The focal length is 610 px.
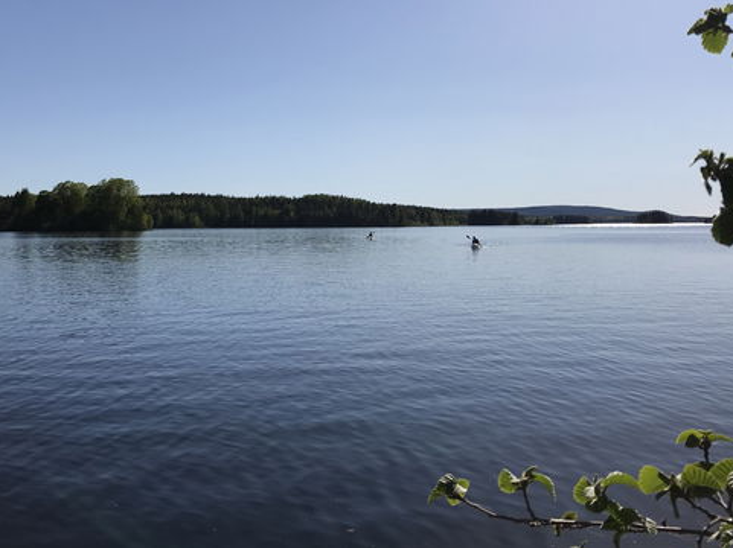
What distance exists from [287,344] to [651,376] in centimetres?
1214

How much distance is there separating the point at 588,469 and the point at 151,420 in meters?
9.16

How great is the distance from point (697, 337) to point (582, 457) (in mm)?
15753

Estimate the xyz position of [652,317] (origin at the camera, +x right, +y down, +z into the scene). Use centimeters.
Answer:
(1378, 210, 2908)

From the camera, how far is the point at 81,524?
900cm

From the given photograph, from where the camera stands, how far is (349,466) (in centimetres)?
1110

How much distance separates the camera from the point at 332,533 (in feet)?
28.7

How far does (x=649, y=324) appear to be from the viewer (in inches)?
1061

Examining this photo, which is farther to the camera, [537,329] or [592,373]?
[537,329]

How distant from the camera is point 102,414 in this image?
14064 mm

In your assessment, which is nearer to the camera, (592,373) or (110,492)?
(110,492)

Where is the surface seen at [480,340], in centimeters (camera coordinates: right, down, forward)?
(440, 256, 2339)

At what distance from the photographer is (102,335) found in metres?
24.0

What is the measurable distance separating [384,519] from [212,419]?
583 centimetres

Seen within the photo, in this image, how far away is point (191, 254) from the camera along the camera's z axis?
2976 inches

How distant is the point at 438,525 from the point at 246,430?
533 centimetres

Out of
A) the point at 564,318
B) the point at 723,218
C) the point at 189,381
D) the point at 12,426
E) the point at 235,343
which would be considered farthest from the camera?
the point at 564,318

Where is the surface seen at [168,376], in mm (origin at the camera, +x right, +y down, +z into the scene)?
(-5661, 2946, 17547)

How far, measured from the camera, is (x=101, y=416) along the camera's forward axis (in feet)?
45.8

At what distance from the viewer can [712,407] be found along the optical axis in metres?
14.7

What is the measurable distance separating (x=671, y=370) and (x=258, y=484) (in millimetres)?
13817

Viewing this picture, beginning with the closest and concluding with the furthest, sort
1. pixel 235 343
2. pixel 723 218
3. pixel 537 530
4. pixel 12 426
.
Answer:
pixel 723 218, pixel 537 530, pixel 12 426, pixel 235 343

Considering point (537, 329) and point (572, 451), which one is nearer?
point (572, 451)
